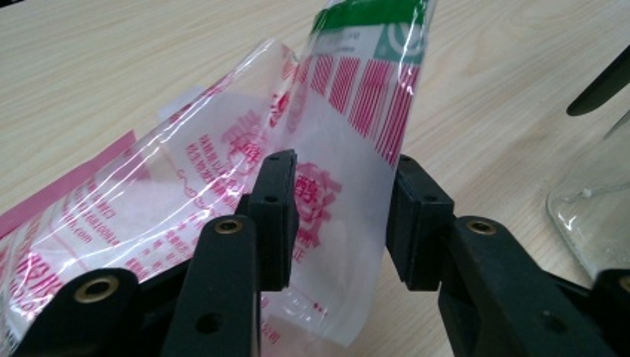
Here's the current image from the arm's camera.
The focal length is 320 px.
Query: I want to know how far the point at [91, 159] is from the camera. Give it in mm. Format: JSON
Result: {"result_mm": 187}
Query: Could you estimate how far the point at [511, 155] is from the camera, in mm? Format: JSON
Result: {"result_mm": 171}
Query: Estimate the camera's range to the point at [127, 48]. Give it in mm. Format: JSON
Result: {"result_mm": 254}
